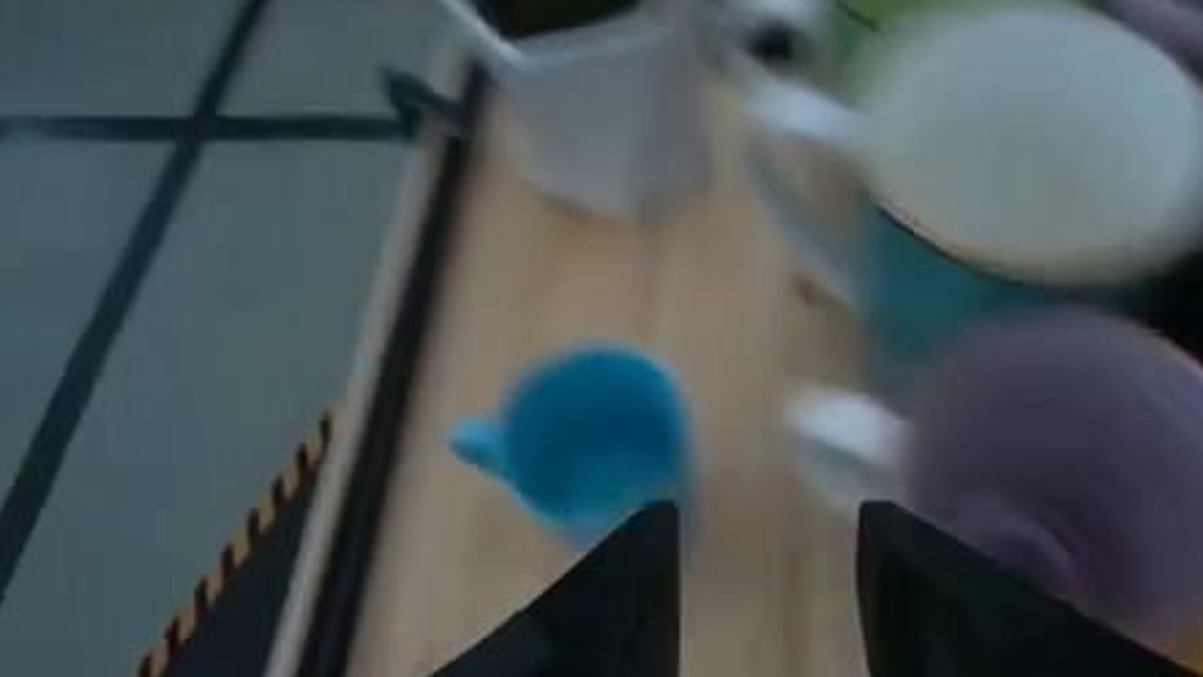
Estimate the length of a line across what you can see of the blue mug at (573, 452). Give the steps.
True size ≈ 8.4 cm
Edge pixels: (507, 483), (680, 403)
Size in the image = √((680 − 507)² + (483 − 403)²) = 191 px
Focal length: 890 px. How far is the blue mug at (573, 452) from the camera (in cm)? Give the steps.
Distance from the camera = focal length × true size / size in the image = 890 × 8.4 / 191 = 39.1 cm
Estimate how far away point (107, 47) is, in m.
2.02
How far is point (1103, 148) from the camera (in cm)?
21.7
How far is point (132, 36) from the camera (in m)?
2.03
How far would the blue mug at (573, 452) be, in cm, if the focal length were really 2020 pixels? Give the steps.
Distance from the camera = focal length × true size / size in the image = 2020 × 8.4 / 191 = 88.8 cm
